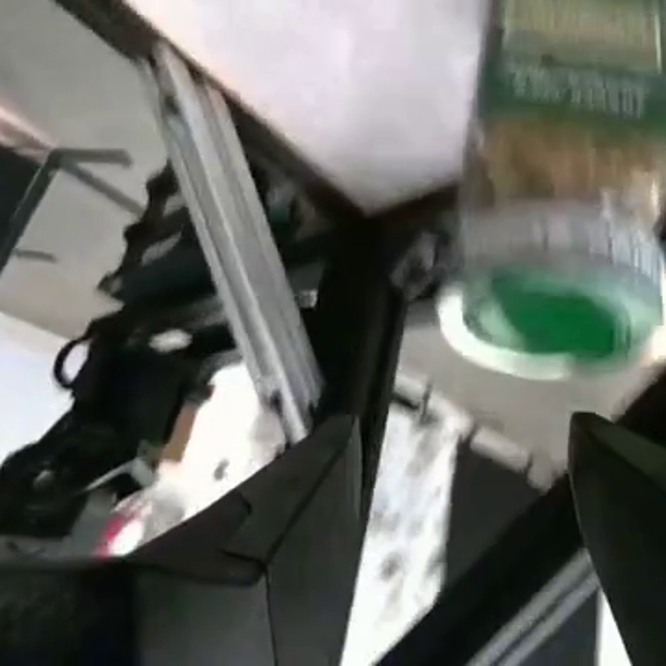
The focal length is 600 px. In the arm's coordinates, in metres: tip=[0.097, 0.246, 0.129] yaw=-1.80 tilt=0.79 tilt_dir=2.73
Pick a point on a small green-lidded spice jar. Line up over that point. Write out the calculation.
Small green-lidded spice jar: at (563, 176)
Going straight down, the gripper lands at: (495, 317)
Offset right in the picture ≈ 0.008 m
Offset up in the picture ≈ 0.012 m
Picture right, in the arm's axes = (cos(yaw), sin(yaw)) = (cos(-1.80), sin(-1.80)) = (-0.227, -0.974)
Picture up, in the arm's axes = (-sin(yaw), cos(yaw)) = (0.974, -0.227)
Move = offset right * picture right + offset up * picture up = 0.008 * (-0.227, -0.974) + 0.012 * (0.974, -0.227) = (0.010, -0.011) m
Target = tip + move = (0.097, 0.246) + (0.010, -0.011) = (0.107, 0.235) m
Length of the move = sqrt(0.010^2 + (-0.011)^2) = 0.015 m
Lined up before the move (within 0.02 m)? 0.015 < 0.02, so yes
